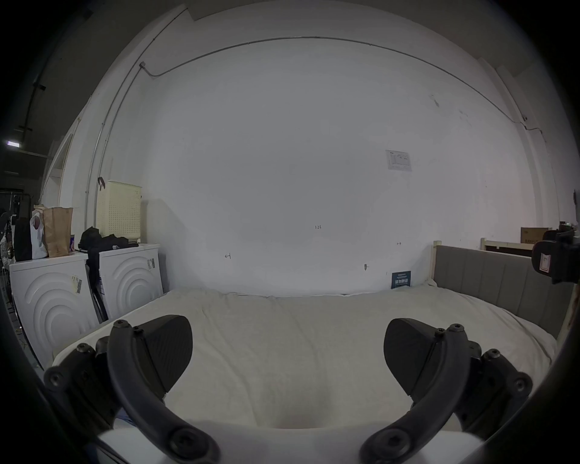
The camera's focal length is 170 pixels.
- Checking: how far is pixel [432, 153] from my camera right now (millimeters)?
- 1057 millimeters
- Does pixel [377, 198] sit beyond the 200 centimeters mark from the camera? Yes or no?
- no
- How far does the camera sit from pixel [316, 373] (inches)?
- 16.1 inches
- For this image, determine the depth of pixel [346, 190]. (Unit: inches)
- 44.2 inches
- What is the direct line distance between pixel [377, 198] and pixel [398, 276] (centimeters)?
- 60.2 centimeters
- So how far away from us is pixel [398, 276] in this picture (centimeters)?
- 110.2 centimeters
